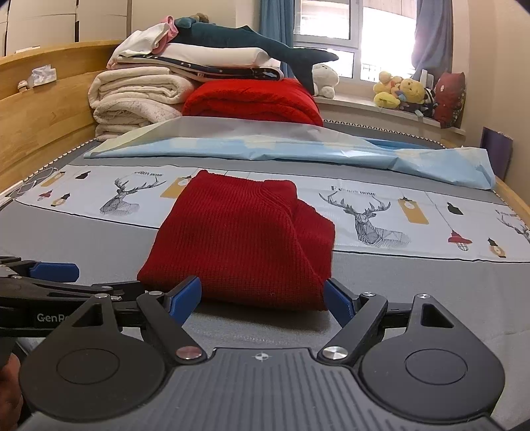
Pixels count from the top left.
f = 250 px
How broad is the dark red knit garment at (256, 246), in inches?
10.8 inches.
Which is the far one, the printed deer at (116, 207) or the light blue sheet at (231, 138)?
The light blue sheet.
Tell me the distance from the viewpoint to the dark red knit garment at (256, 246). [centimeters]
32.8 centimeters.
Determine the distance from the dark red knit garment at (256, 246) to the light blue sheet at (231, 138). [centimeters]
71.4 centimeters.
